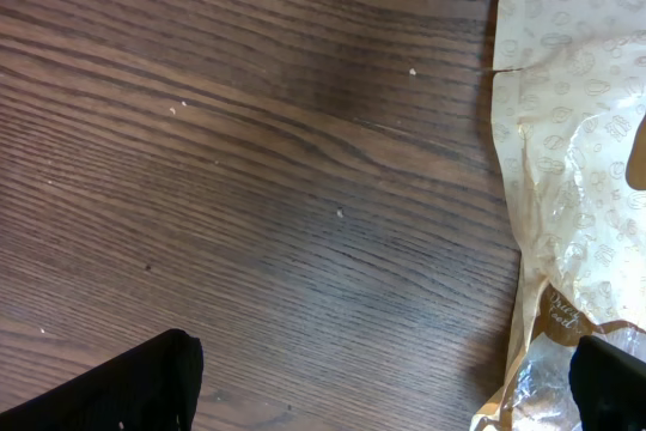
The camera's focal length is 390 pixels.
Estimate the sideways and vertical offset of the bag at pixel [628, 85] from the gripper's line of sight. Use inches.
Answer:
right 2.8 in / up 2.3 in
what is distance of the bag to the camera
Use inches.
Answer:
~4.3 in
